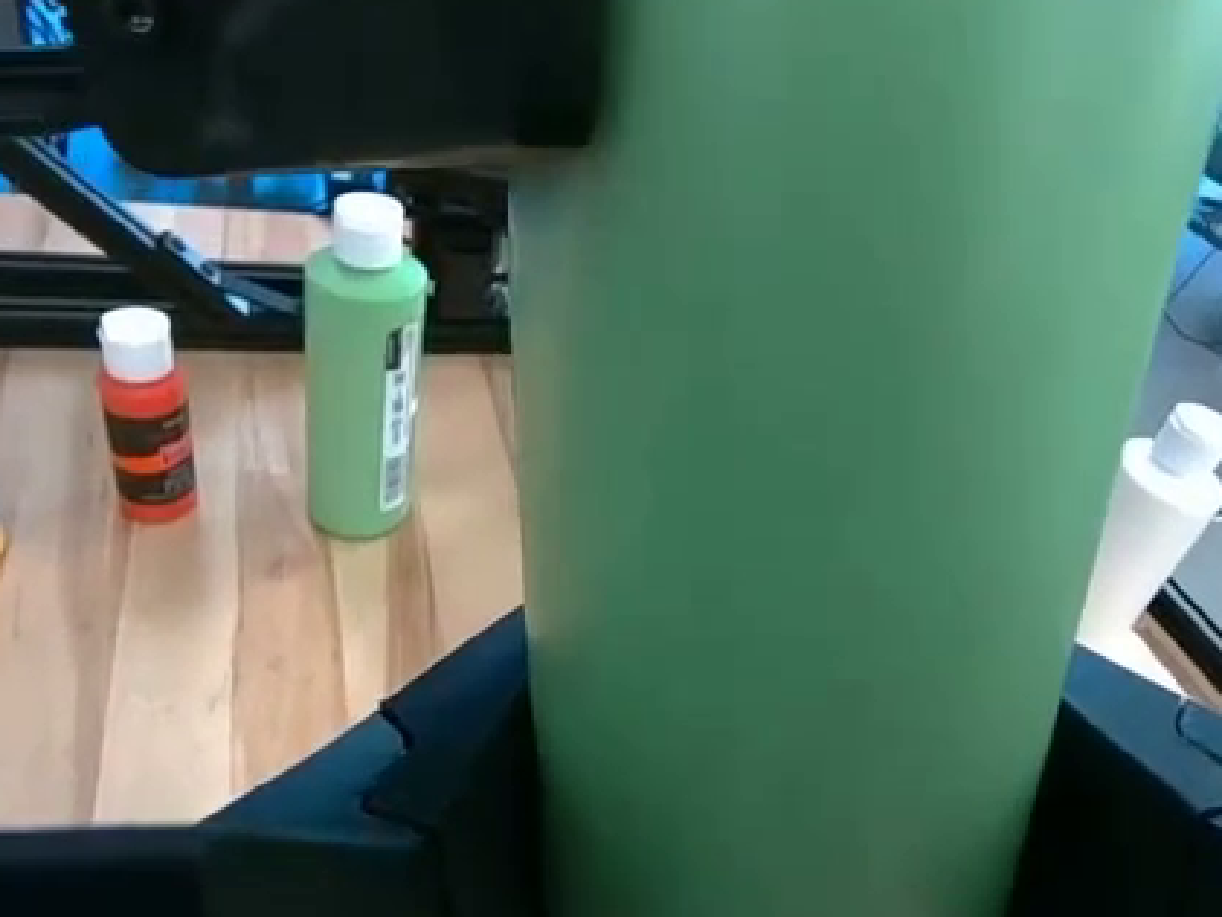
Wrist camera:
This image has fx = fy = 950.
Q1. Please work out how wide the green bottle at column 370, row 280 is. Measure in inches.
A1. Close to 1.8 inches.

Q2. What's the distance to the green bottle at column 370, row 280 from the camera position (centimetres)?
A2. It's 38.6 centimetres away.

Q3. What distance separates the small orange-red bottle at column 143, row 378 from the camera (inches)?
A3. I'd estimate 15.5 inches.

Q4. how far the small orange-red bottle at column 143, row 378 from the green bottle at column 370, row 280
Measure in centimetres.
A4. Roughly 10.6 centimetres.

